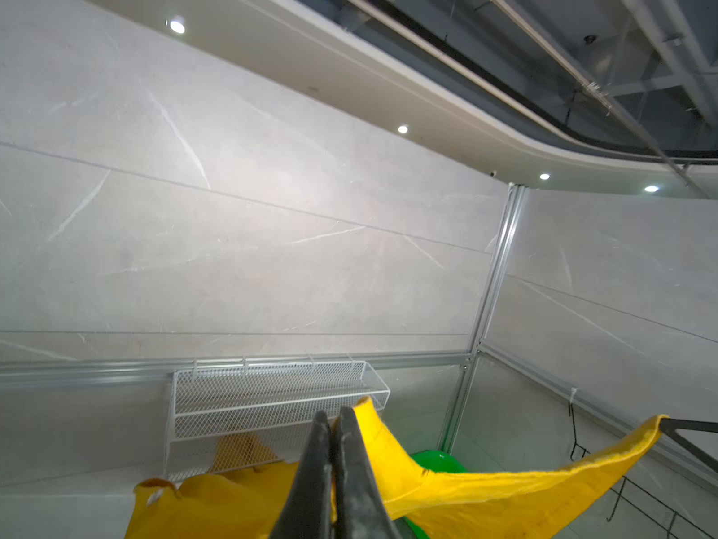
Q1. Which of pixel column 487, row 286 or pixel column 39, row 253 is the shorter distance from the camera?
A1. Pixel column 39, row 253.

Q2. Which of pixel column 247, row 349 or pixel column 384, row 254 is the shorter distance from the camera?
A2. Pixel column 247, row 349.

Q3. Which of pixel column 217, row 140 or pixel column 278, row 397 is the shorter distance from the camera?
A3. Pixel column 217, row 140.

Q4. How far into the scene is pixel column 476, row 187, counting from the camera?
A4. 811 millimeters.

